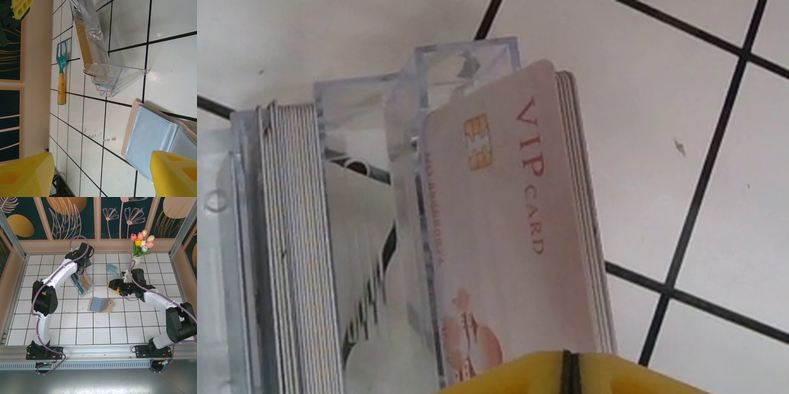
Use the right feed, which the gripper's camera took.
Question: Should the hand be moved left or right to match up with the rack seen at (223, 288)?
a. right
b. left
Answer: b. left

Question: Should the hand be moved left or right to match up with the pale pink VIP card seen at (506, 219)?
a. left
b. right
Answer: a. left

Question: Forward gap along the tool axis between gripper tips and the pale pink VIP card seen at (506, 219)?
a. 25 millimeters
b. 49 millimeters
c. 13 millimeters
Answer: b. 49 millimeters

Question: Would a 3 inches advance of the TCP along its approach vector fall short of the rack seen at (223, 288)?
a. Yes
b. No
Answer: a. Yes

